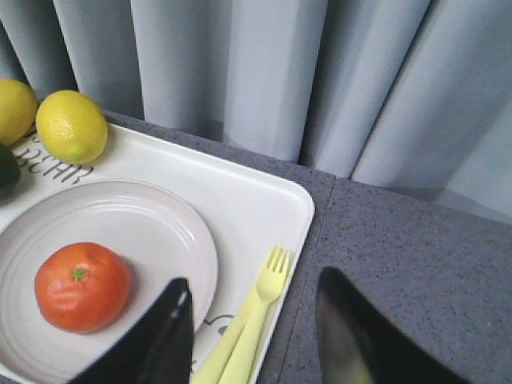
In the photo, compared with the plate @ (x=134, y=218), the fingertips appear lower.
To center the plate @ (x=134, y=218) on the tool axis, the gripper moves 11.5 cm left and 13.1 cm down.
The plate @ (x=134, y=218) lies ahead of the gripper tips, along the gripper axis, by 32.9 cm.
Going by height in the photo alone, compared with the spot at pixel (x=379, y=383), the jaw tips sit higher.
